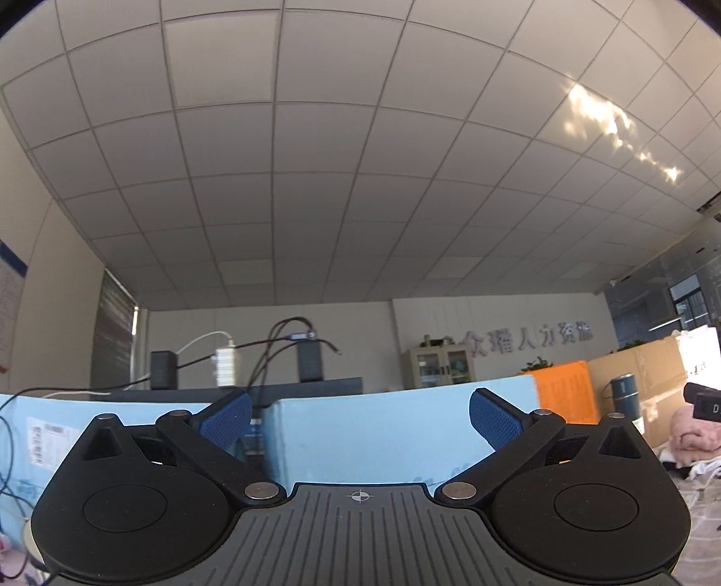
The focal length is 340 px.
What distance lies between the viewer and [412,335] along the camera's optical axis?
14.302 feet

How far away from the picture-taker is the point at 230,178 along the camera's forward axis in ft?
6.838

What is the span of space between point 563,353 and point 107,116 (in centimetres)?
607.5

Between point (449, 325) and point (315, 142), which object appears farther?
point (449, 325)

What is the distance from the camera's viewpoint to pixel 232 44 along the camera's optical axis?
116.8 centimetres

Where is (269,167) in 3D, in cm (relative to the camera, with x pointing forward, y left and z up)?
(205.1, 62.2, 95.3)

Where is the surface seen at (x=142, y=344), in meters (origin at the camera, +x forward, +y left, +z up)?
(3.611, 2.789, -0.434)

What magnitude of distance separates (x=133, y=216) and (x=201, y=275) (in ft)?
3.705

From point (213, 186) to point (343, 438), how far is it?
89.05 inches

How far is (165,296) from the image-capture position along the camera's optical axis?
3.551 metres

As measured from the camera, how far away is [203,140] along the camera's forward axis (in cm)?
171.6

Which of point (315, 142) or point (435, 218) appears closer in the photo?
point (315, 142)

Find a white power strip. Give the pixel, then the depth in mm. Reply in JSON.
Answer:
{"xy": [225, 365], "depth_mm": 447}

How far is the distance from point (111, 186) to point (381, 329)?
11.331 feet

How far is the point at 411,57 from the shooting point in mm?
1382

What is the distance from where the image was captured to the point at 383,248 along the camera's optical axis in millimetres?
3245

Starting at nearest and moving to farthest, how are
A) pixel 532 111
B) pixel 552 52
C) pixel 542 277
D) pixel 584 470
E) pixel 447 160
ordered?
pixel 584 470 < pixel 552 52 < pixel 532 111 < pixel 447 160 < pixel 542 277

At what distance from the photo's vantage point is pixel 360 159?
210.6 cm

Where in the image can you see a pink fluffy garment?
(691, 439)
